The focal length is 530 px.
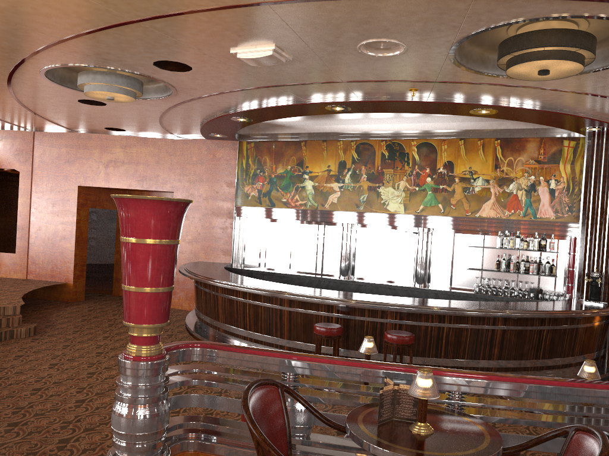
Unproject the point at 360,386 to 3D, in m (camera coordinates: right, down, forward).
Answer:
(0.28, 0.77, 2.66)

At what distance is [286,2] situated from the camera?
3.96 m

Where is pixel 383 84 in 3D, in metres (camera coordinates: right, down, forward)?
(0.91, -1.74, 6.06)

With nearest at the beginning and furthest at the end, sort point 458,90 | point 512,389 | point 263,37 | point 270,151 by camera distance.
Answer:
point 512,389
point 263,37
point 458,90
point 270,151

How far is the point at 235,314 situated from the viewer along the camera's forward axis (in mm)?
7638

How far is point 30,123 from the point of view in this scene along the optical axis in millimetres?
10460

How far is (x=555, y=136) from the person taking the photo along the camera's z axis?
826 cm

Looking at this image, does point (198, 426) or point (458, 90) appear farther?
point (458, 90)

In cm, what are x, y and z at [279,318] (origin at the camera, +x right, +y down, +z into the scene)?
(-33, 112, 709)

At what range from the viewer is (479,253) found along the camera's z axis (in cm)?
898

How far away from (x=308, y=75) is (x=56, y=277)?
313 inches

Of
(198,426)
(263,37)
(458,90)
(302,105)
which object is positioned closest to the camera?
(198,426)

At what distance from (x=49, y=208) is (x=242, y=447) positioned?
10011mm

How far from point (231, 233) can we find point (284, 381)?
824 centimetres

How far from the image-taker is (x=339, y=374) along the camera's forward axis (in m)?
2.62

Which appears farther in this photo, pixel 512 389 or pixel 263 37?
pixel 263 37

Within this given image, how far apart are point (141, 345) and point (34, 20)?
3667mm

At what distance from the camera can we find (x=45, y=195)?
11.2 metres

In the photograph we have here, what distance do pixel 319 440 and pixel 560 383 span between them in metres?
1.19

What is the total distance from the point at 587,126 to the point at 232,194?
6410mm

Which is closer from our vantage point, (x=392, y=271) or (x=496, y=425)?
(x=496, y=425)

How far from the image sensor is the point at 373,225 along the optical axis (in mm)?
9758

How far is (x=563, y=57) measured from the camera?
4382mm
